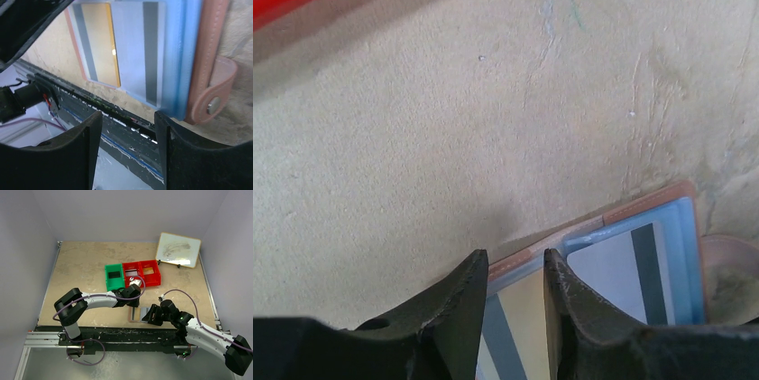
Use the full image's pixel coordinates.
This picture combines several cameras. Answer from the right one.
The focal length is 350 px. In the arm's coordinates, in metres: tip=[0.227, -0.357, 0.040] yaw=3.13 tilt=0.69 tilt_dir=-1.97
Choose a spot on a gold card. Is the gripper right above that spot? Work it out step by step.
Gold card: pixel (516, 329)
Where the gripper would land: (501, 239)
Gap right in the picture ≈ 0.007 m
Gap up in the picture ≈ -0.049 m
Picture right, in the arm's axes = (cos(yaw), sin(yaw)) = (cos(3.13), sin(3.13)) = (-1.000, 0.012)
Picture up, in the arm's axes = (-sin(yaw), cos(yaw)) = (-0.012, -1.000)
Move = gap right × picture right + gap up × picture up = 0.007 × (-1.000, 0.012) + (-0.049) × (-0.012, -1.000) = (-0.006, 0.049) m
Goal = tip + move = (0.227, -0.357) + (-0.006, 0.049) = (0.221, -0.308) m
Distance to move = √((-0.006)² + 0.049²) = 0.049 m
Lined up (within 0.02 m)? 0.049 ≥ 0.02, so no
